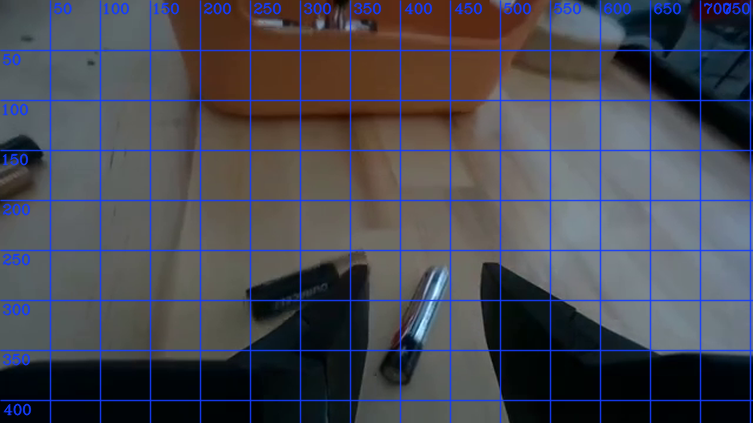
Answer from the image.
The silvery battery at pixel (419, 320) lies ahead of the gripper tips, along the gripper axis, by 0.011 metres.
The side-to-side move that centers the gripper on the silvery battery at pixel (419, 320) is 0.003 metres to the right.
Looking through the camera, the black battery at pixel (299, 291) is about 0.125 metres away.
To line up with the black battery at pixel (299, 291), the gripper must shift left.
